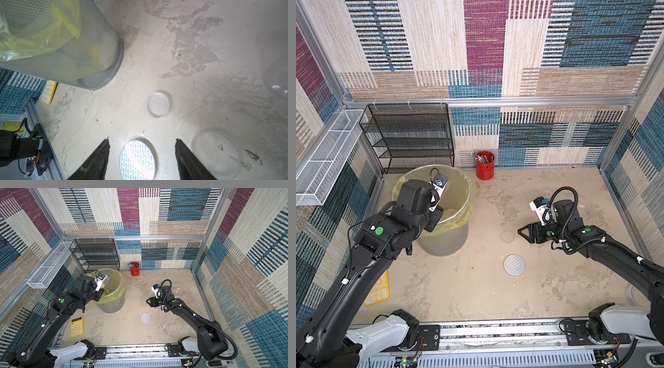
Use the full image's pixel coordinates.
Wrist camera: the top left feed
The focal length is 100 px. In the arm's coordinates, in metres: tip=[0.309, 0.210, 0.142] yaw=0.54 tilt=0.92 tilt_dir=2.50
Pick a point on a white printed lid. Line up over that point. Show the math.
White printed lid: at (138, 157)
Where the gripper would land: (171, 138)
Offset right in the image ≈ -0.070 m
Offset up in the image ≈ -0.036 m
Image right, in the arm's axes = (cos(yaw), sin(yaw)) = (cos(0.54), sin(0.54)) = (0.858, 0.514)
Image up, in the arm's axes = (-sin(yaw), cos(yaw)) = (-0.514, 0.858)
Move = offset right × image right + offset up × image up = -0.070 × (0.858, 0.514) + (-0.036) × (-0.514, 0.858) = (-0.042, -0.067) m
New position = tip + move = (0.309, 0.210) + (-0.042, -0.067) = (0.267, 0.143) m
Length of the move = √((-0.042)² + (-0.067)²) = 0.079 m
Lined up before moving (within 0.02 m)? 0.079 ≥ 0.02, so no
